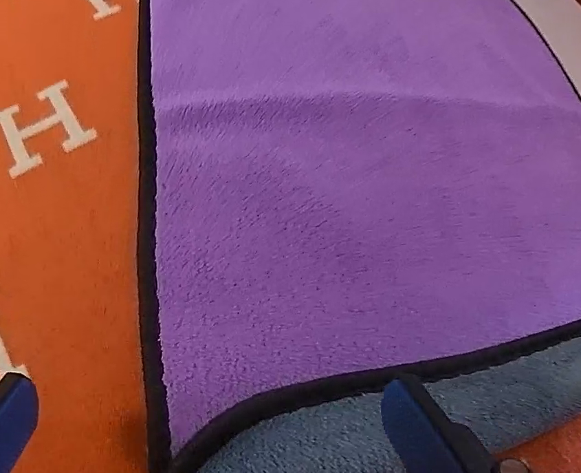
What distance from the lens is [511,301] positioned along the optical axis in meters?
0.168

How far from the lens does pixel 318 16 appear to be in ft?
0.718

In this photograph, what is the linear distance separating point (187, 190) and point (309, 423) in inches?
3.90

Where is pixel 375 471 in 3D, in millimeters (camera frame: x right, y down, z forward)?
(32, 78, 126)

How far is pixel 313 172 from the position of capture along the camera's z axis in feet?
0.577

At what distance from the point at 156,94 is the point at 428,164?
0.424 ft

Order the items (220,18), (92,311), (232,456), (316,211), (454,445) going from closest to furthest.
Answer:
(454,445)
(232,456)
(92,311)
(316,211)
(220,18)

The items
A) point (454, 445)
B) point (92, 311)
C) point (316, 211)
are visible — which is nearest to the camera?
point (454, 445)

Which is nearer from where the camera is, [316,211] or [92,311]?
[92,311]

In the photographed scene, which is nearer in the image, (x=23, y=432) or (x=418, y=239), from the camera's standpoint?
(x=23, y=432)

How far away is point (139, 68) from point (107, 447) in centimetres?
17.1

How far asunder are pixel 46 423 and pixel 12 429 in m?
0.053

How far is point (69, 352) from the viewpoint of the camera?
0.136 meters

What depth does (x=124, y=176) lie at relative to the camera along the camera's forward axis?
16.8cm

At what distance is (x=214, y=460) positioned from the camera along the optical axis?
4.54 inches

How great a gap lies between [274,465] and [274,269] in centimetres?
7.0

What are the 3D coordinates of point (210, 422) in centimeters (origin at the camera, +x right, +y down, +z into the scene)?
(-2.2, 5.5, 11.5)

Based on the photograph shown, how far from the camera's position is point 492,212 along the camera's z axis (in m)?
0.185

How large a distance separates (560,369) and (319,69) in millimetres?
179

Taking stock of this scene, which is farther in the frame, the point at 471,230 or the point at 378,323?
the point at 471,230

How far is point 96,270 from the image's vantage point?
150mm

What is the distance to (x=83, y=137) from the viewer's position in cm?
17.3

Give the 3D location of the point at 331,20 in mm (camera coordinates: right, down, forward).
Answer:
(28, -122, 219)
